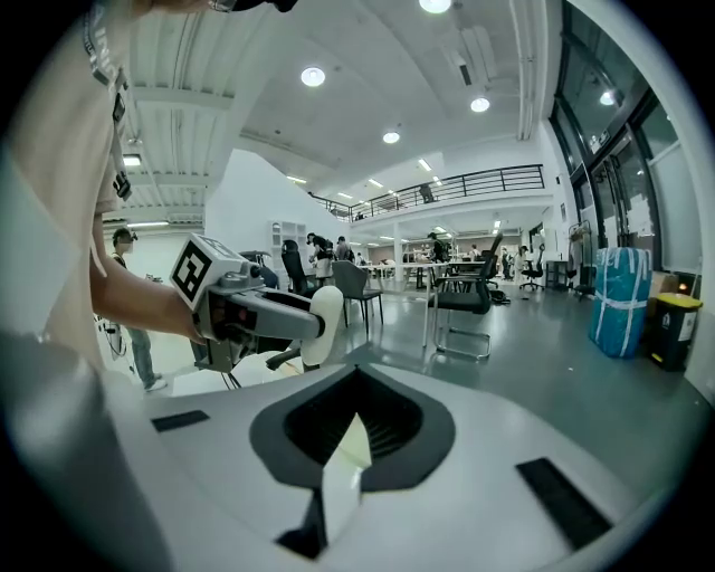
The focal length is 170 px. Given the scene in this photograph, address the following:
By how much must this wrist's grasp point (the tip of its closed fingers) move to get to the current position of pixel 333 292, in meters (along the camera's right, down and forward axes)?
(-0.020, -0.043, 0.079)

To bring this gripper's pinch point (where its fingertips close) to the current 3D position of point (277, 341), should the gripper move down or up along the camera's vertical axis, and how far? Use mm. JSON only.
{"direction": "down", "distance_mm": 22}

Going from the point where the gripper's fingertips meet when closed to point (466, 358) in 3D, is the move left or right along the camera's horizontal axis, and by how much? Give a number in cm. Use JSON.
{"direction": "right", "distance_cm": 88.8}

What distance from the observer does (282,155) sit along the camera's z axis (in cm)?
563.9

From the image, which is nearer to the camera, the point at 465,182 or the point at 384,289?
the point at 384,289

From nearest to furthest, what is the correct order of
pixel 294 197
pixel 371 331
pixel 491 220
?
pixel 371 331 → pixel 294 197 → pixel 491 220

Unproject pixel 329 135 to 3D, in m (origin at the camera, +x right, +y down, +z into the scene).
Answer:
(-1.062, -5.377, 4.962)

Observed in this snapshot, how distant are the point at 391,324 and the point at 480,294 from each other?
1.196 meters

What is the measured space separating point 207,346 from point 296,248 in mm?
2034

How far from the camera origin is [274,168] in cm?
336.9

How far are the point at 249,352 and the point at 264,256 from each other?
8.777 ft

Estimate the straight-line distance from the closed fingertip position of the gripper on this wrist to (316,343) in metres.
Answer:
0.077

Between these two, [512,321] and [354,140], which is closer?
[512,321]

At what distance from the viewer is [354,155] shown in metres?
6.110

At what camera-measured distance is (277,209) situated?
3536mm

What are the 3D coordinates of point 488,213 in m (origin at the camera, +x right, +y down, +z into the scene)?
(4.232, -2.234, 4.439)

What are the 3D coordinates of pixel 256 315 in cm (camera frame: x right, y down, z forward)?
(-9.9, 3.2, 14.8)

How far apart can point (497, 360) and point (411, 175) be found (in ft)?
25.479

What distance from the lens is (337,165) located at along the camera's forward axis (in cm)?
685.5

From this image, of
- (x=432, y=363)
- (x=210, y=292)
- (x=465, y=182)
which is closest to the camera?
(x=210, y=292)

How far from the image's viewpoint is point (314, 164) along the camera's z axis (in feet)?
21.697

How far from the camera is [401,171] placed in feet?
21.106

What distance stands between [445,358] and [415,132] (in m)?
6.789

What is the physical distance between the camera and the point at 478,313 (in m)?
1.087

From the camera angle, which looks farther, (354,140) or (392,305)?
(354,140)

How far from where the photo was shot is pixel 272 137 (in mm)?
4548

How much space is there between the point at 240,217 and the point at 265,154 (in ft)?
15.789
